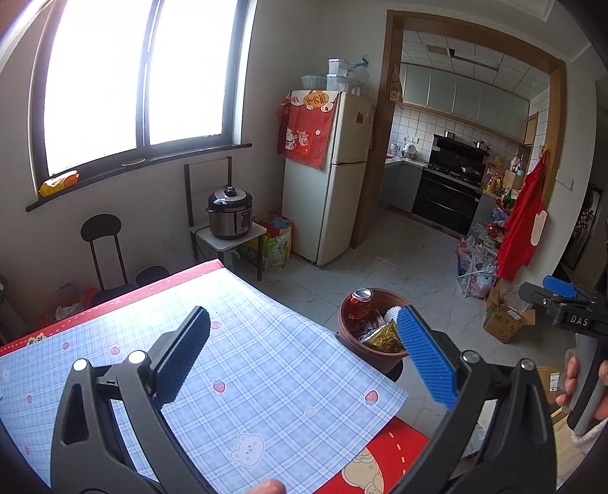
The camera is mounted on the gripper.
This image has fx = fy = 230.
point (250, 86) depth (from camera) (feet):
4.5
measured depth of point (302, 218) (feet):
6.1
point (389, 270) depth (feet):
6.7
point (464, 235) observed depth (feet):
9.0
Euclidean point (464, 235)–point (241, 399) (feet):
11.2
